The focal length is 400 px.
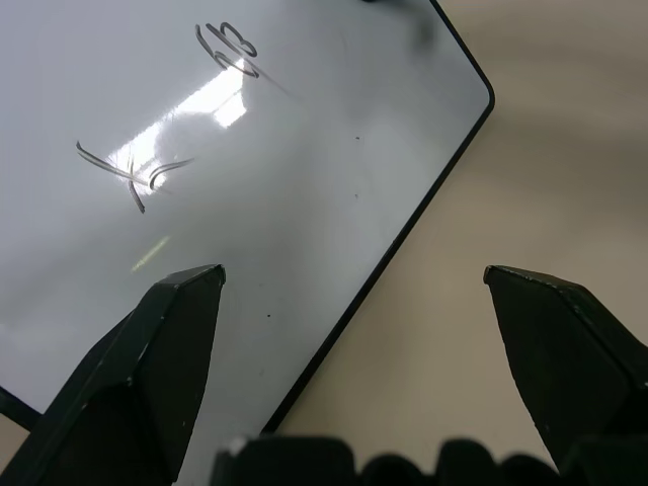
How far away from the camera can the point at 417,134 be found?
221mm

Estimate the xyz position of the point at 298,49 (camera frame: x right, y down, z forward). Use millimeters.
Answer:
(-12, -91, 183)

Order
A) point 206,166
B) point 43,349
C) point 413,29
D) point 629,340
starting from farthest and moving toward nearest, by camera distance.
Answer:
point 413,29
point 206,166
point 43,349
point 629,340

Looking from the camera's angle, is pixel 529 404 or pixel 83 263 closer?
pixel 529 404

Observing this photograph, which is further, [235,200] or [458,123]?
[458,123]

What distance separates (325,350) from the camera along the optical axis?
0.174m

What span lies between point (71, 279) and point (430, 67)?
211 millimetres

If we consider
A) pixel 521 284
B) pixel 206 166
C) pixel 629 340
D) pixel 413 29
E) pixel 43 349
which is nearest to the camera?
pixel 629 340

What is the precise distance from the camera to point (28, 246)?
0.398ft

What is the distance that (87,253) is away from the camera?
129mm

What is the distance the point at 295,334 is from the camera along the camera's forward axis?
0.544 feet

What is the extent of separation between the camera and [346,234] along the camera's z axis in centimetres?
18.7

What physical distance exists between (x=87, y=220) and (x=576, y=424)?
14.2 centimetres

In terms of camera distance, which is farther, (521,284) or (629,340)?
(521,284)

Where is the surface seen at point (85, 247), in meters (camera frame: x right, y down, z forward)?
(-0.078, 0.001, 0.129)

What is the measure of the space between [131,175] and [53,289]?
45mm

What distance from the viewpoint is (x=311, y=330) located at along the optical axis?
6.72 inches

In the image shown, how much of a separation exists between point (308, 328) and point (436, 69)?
170mm

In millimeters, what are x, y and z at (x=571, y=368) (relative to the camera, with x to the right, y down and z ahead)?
(44, 22, 70)

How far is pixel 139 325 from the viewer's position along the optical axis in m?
0.067

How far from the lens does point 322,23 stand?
19.1cm

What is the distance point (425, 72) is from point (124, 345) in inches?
8.69

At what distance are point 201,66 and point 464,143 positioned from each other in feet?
0.533
